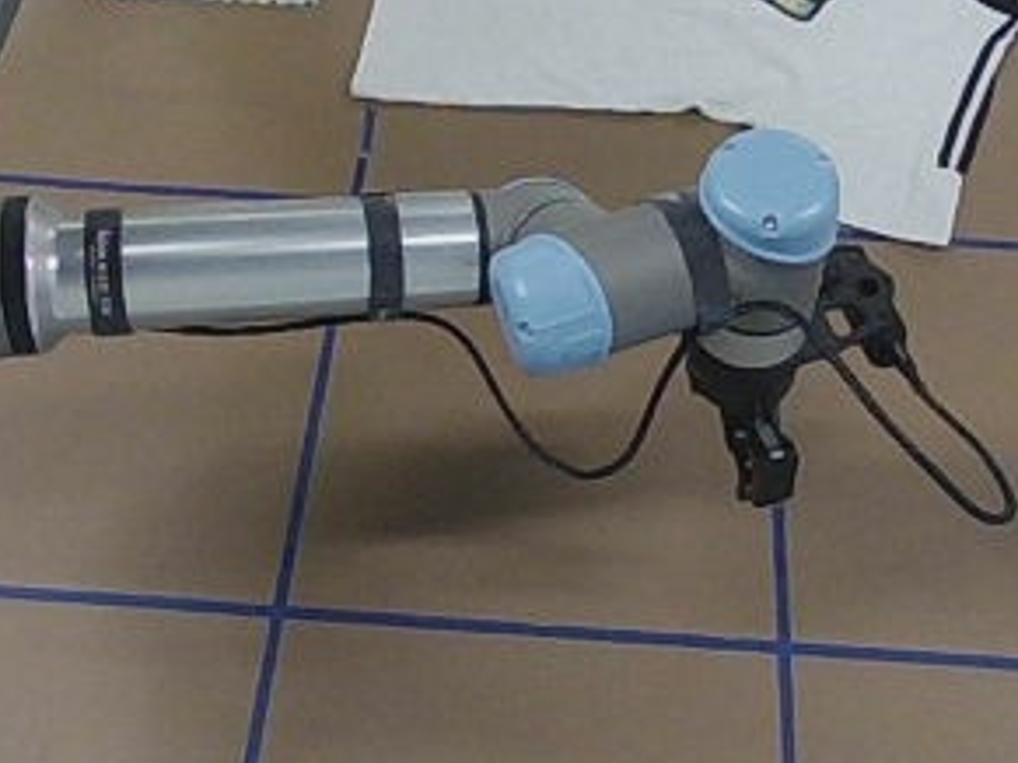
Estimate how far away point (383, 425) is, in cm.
111.9
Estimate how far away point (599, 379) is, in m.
1.146
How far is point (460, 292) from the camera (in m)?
0.805
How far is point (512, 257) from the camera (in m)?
0.703
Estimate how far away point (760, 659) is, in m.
1.005
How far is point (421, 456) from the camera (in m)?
1.101
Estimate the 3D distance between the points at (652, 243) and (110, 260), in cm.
31.5
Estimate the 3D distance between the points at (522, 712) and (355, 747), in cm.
12.8
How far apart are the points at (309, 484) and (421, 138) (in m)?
0.386
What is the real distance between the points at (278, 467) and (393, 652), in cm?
19.1
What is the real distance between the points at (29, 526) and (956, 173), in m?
0.916
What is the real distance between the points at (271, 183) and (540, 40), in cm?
32.6
